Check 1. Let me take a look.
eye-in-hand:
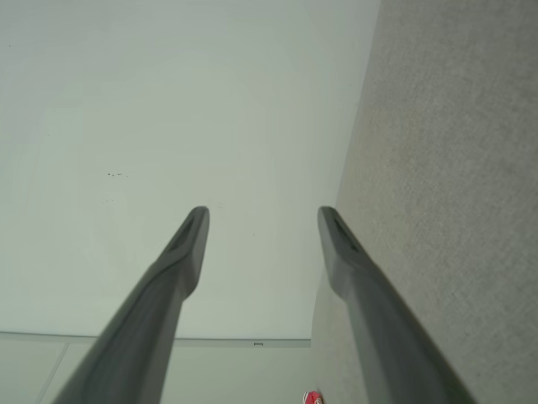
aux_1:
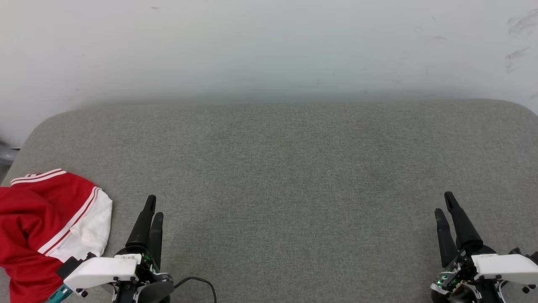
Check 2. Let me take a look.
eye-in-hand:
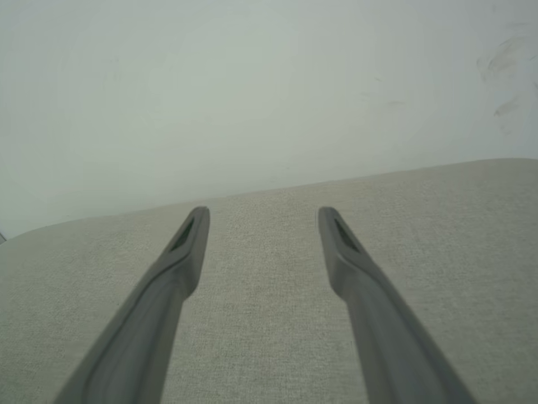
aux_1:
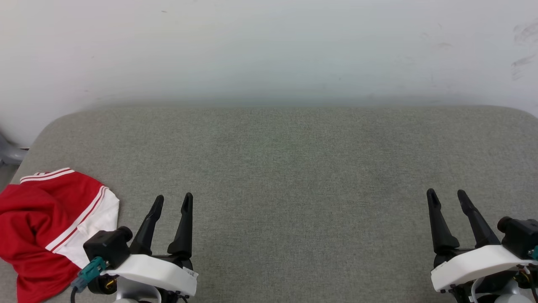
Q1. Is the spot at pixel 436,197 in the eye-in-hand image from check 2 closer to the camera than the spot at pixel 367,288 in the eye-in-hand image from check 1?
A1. no

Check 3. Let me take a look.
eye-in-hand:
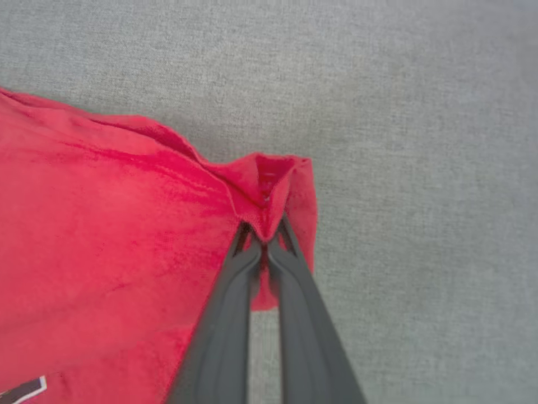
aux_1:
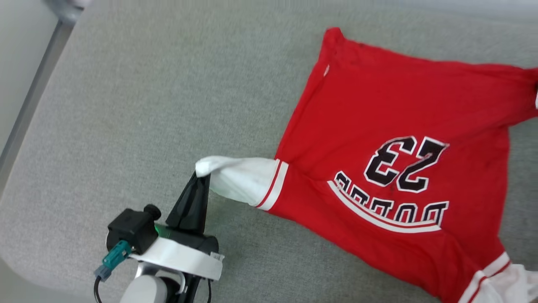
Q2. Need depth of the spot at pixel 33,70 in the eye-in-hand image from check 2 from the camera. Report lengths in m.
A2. 0.583 meters

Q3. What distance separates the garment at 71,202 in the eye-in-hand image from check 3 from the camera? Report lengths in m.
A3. 0.147 meters

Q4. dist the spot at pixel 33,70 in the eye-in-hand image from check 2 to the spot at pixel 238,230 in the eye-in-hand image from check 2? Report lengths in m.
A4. 0.627 meters

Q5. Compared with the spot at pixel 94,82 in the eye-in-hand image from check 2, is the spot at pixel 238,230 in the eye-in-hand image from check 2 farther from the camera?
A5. no

